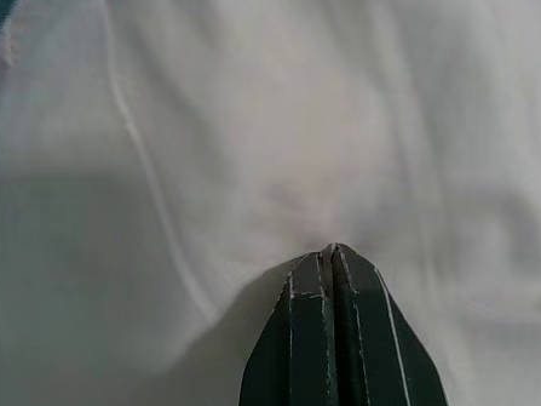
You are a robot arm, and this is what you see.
The distance from the camera to pixel (295, 387) comes out to 7.0 cm.
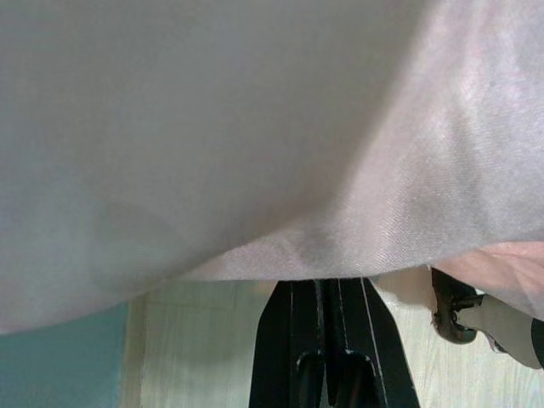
The distance from the camera to pixel (473, 129) comes out to 6.4 cm.
